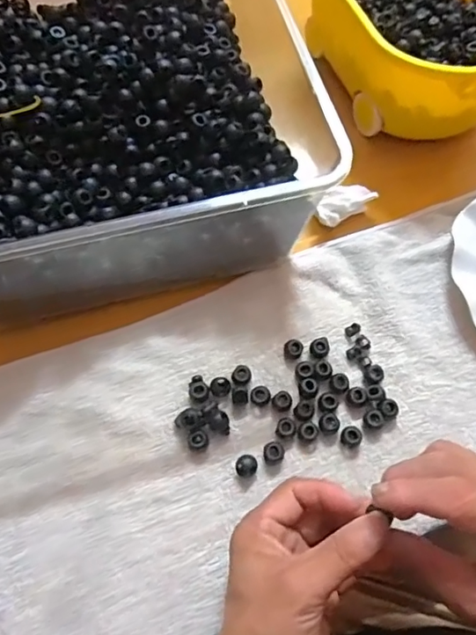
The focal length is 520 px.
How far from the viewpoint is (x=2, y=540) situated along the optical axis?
361 mm

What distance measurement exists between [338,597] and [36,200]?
34.9cm

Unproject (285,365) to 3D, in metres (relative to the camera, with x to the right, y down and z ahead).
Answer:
(0.037, 0.037, 0.407)

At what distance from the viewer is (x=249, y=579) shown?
0.29 metres

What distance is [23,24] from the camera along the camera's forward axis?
17.48 inches

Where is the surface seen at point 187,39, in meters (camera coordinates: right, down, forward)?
(-0.043, -0.238, 0.443)

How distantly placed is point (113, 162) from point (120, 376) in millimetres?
175

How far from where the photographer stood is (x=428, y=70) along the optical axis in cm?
40.7

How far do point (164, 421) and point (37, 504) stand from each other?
0.334ft

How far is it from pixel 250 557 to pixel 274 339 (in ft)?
0.55

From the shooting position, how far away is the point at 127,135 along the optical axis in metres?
0.43

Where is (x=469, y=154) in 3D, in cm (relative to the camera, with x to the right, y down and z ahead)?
(24.5, -17.3, 53.8)

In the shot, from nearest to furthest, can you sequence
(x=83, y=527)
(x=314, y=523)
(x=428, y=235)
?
1. (x=314, y=523)
2. (x=83, y=527)
3. (x=428, y=235)

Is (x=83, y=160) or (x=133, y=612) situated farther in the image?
(x=83, y=160)

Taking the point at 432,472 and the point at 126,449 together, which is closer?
the point at 432,472

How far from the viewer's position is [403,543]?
11.63 inches

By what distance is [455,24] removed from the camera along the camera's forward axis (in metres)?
0.46

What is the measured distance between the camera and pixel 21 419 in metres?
0.40

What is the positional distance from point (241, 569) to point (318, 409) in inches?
5.05

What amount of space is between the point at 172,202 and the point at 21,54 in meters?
0.18

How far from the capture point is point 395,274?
437mm

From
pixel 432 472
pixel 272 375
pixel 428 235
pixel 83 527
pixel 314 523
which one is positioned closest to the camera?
pixel 432 472

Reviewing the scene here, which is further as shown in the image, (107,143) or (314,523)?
(107,143)
